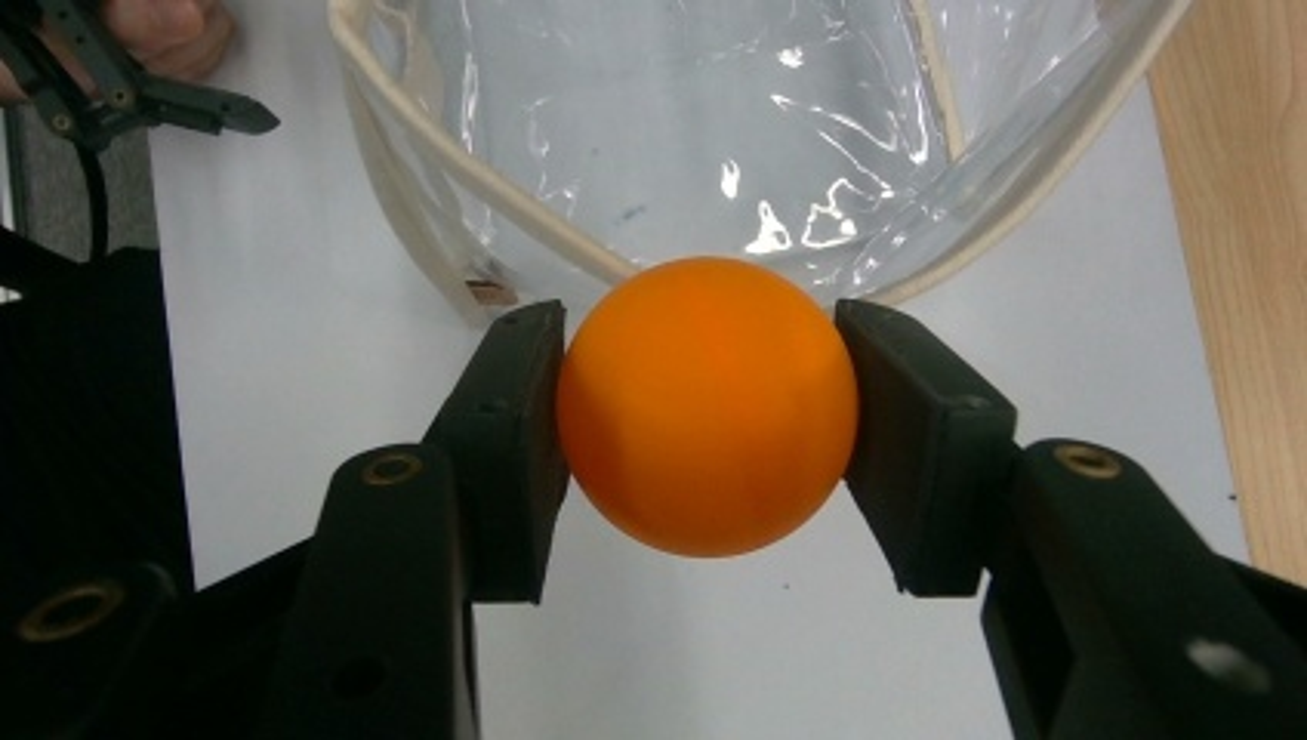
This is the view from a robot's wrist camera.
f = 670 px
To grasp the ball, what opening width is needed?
I'd say 4.2 cm.
